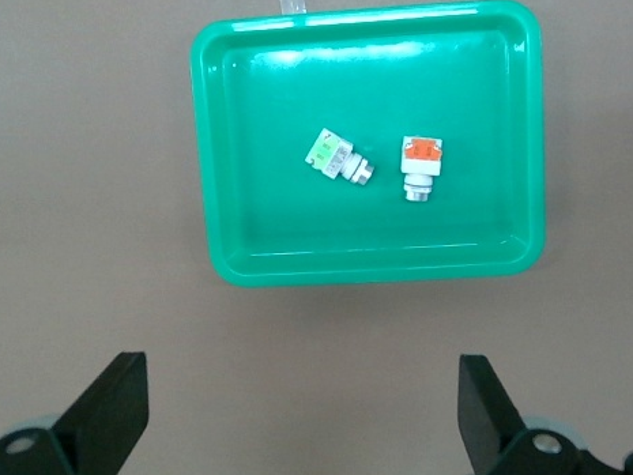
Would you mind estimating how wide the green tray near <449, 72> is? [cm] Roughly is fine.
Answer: About 33cm.
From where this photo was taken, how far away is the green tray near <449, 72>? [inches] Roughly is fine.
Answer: About 21in.
